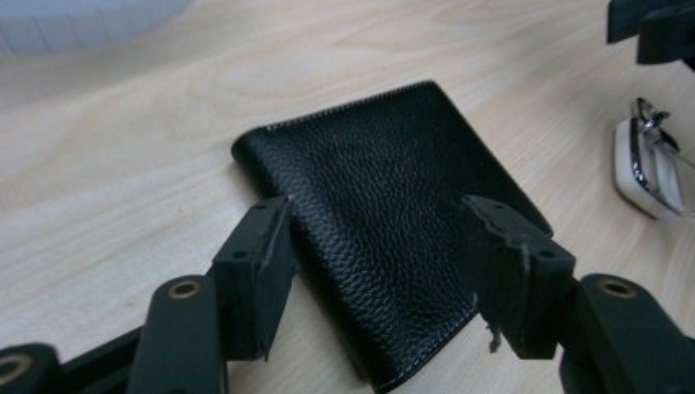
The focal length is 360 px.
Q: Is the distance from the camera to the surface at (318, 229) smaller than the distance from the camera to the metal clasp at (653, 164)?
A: Yes
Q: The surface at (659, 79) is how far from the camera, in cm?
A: 33.0 cm
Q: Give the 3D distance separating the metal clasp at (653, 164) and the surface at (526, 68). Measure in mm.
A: 100 mm
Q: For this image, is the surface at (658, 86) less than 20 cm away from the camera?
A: No
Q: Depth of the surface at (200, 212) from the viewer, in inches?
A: 4.8 in
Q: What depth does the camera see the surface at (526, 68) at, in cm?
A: 25.0 cm
